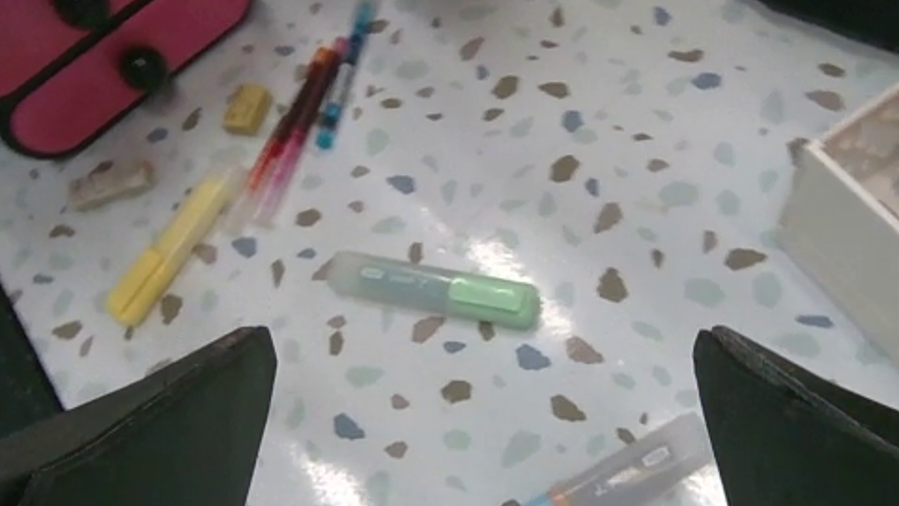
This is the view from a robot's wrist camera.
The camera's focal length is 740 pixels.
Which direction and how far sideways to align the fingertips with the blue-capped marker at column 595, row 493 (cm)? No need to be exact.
Right: 5 cm
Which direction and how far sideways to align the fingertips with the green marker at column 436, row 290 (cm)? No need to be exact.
Left: 3 cm
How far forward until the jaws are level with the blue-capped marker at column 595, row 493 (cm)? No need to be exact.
5 cm
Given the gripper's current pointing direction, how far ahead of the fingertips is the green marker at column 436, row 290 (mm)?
157 mm
